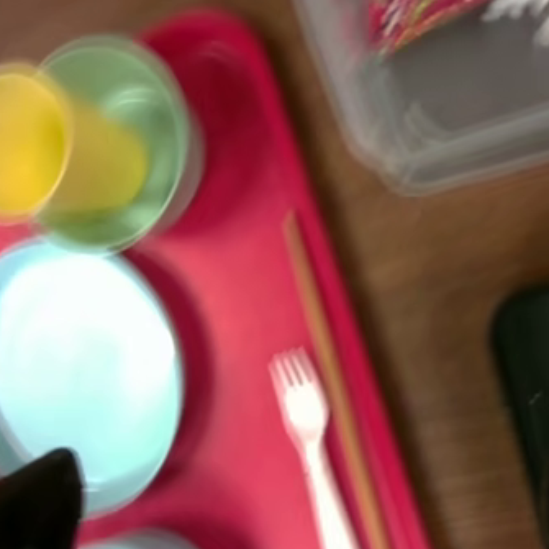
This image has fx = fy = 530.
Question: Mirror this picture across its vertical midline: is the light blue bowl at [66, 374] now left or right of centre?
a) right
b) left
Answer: a

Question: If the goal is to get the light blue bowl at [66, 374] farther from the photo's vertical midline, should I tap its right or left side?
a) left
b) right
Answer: b

